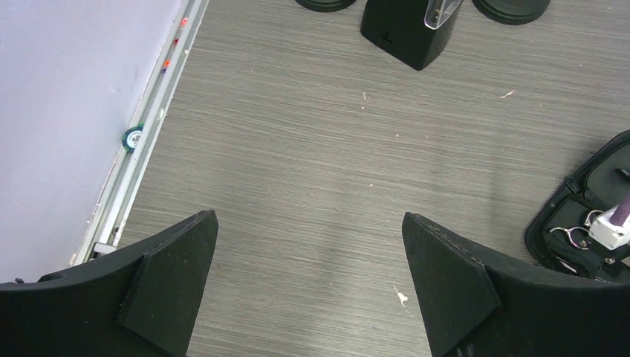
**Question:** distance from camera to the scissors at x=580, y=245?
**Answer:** That's 0.338m.

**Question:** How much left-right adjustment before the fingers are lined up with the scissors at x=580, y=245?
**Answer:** My estimate is 0.286m right.

